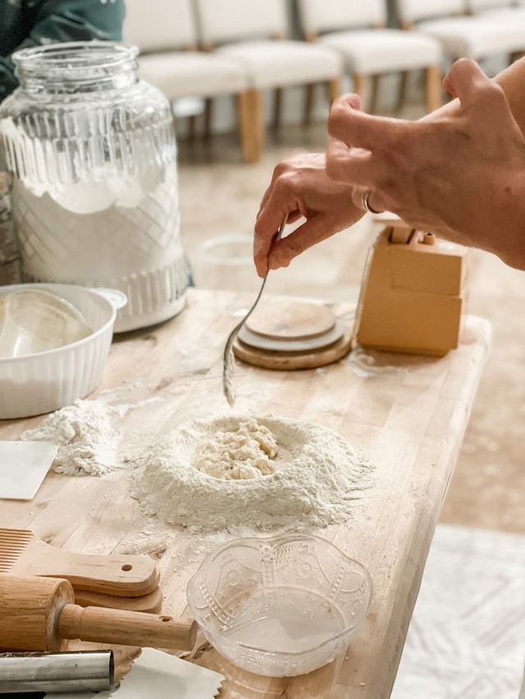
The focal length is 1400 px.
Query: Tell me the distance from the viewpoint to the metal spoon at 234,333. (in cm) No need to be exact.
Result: 122 centimetres
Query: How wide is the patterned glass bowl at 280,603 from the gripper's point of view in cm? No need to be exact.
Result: 13 centimetres
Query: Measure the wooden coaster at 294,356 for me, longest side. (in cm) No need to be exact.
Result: 10 centimetres
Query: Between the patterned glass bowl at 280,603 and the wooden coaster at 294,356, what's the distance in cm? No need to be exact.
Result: 35 centimetres
